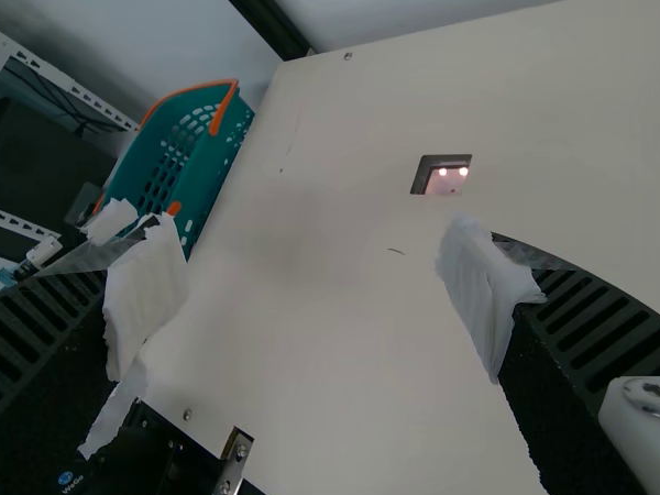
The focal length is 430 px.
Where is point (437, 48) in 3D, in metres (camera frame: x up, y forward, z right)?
(0.256, 0.550, 0.139)

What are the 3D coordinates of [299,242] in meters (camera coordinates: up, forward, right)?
(0.006, 0.560, -0.039)

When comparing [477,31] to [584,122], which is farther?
[477,31]

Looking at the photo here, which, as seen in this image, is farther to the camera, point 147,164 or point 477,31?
point 147,164

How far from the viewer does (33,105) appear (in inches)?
45.54

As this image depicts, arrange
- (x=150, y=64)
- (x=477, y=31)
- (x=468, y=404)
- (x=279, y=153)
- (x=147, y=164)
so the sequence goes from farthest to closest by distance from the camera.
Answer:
(x=150, y=64) → (x=147, y=164) → (x=279, y=153) → (x=477, y=31) → (x=468, y=404)

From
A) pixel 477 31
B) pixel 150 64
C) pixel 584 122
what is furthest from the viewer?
pixel 150 64

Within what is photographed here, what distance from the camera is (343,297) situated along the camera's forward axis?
1.588 feet

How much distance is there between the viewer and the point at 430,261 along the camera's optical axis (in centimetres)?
43.8

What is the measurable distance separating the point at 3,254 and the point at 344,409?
3.575 ft

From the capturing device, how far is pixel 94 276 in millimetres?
95

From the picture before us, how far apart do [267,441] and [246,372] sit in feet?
0.291

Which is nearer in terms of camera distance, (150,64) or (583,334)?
(583,334)

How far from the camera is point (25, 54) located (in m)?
1.020

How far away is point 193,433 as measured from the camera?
536 millimetres

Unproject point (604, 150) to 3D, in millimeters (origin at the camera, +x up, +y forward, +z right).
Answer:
(87, 377, 246)

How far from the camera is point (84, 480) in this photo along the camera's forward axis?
0.438 m

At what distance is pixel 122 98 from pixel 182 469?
3.890ft

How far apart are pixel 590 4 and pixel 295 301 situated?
1.503ft

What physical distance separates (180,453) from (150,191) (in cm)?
54.2

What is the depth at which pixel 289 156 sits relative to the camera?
0.645m

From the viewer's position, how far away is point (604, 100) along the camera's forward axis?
39.5 cm

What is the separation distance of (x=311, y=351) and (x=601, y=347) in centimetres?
42.5
